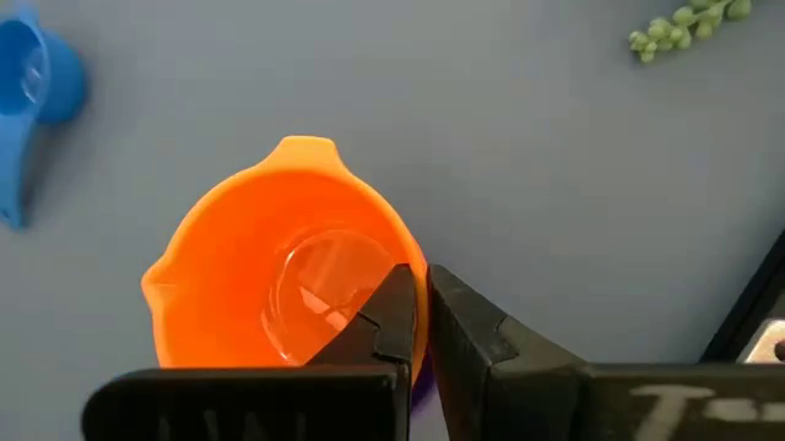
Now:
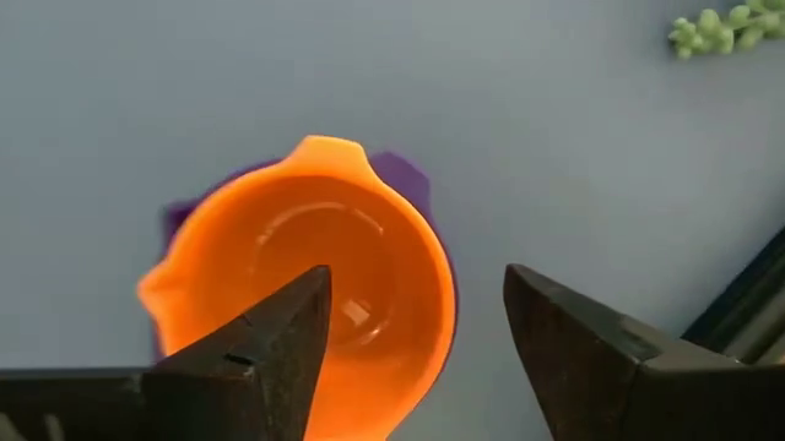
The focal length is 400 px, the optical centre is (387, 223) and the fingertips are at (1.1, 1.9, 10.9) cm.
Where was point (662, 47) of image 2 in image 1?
[627, 55]
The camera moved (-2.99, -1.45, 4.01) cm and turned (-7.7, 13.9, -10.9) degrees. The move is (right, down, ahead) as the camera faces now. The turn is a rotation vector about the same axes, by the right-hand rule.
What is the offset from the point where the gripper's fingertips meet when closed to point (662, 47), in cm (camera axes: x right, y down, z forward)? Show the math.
Same point in image 1: (627, 55)
Lens distortion: small
With the camera's turn undone = (627, 55) rotated by (7.7, -13.9, 10.9) degrees = (549, 50)
Shift in x = 549 - 662 = -113 px
Pixels from centre = 549 - 387 = 162 px
Depth = (focal length * move right - pixels from centre * move ahead) / shift = (400 * (-2.99) - 162 * 4.01) / (-113) = (-1196 - 649.62) / (-113) = -1845.62 / (-113) = 16.3 cm
Right of the camera = (x - centre x) * depth / focal length = (662 - 387) * 16.3 / 400 = 11.2 cm
Down from the camera = (y - centre y) * depth / focal length = (47 - 223) * 16.3 / 400 = -7.2 cm
Offset = (right, down, depth) - fingertips = (11.2, -7.2, 16.3) - (1.1, 1.9, 10.9) = (10.1, -9.1, 5.4) cm
Between the fingers? no
